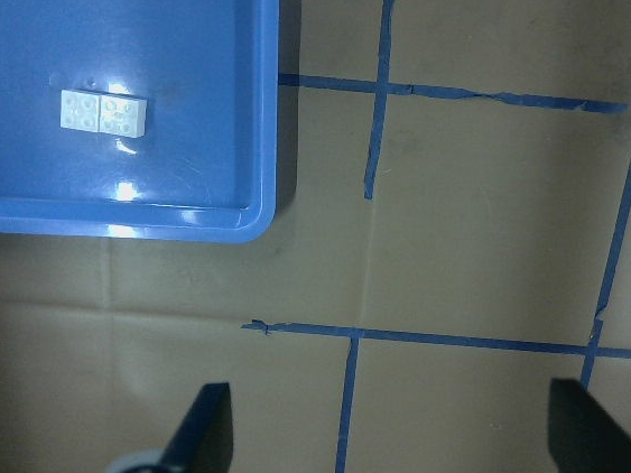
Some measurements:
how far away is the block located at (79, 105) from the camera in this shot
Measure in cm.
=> Approximately 44.4 cm
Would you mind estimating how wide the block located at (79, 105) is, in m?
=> Approximately 0.033 m
